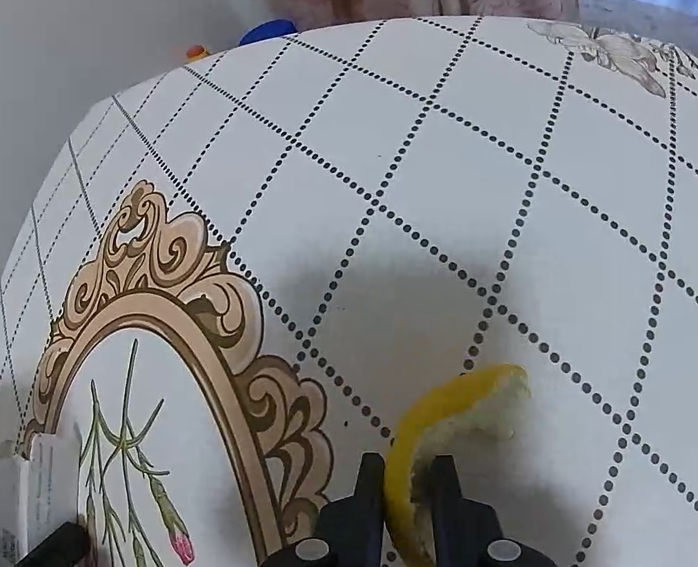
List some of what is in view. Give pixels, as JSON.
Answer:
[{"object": "yellow peel", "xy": [445, 422]}]

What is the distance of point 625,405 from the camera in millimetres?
110

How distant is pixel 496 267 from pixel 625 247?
5.0cm

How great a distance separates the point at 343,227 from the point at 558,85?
4.87 inches

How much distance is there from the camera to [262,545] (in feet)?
0.42

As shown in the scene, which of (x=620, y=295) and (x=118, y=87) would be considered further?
(x=118, y=87)

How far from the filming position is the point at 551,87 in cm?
17.2

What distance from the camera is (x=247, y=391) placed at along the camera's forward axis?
0.507ft

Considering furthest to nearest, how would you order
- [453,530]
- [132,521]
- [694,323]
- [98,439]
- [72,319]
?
[72,319]
[98,439]
[132,521]
[694,323]
[453,530]

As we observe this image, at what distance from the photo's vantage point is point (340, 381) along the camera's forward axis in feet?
0.47

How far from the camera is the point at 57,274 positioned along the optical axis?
23.8 cm

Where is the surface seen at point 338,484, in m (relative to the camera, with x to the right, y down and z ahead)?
(-0.005, 0.066, 0.131)

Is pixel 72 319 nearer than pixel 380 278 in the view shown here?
No

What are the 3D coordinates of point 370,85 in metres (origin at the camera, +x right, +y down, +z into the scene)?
(0.008, -0.102, 0.204)

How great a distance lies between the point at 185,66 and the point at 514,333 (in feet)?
1.01

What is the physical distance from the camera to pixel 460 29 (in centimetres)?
20.8

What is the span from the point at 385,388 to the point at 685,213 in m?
0.14

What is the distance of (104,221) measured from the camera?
237 millimetres
